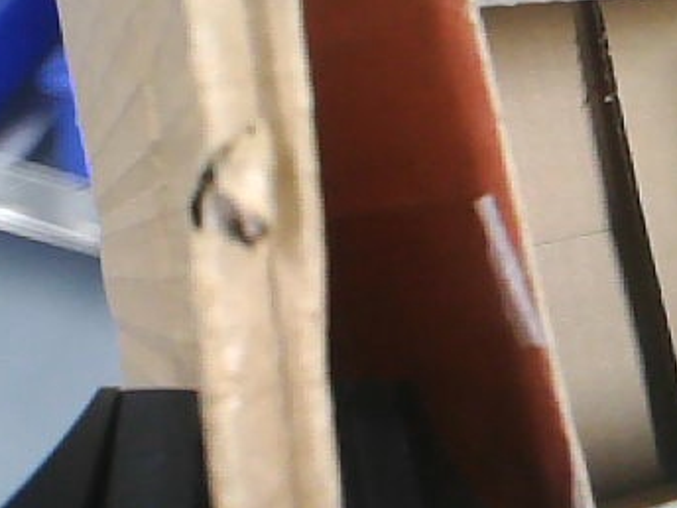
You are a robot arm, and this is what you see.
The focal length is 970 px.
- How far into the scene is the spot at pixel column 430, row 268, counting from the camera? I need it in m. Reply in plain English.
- From where the picture was taken, the spot at pixel column 430, row 268 is about 0.149 m away.
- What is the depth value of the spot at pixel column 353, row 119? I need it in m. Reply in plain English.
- From the viewpoint of this photo, the spot at pixel column 353, row 119 is 0.161 m away.
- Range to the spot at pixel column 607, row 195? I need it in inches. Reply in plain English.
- The spot at pixel column 607, row 195 has a depth from the camera of 11.8 in.
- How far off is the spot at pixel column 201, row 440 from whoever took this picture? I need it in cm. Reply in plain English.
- The spot at pixel column 201, row 440 appears at a camera distance of 8.9 cm.
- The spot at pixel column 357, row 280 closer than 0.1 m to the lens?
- No.
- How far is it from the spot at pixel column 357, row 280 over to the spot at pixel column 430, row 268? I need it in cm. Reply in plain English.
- In the real scene, the spot at pixel column 357, row 280 and the spot at pixel column 430, row 268 are separated by 2.8 cm, point to point.
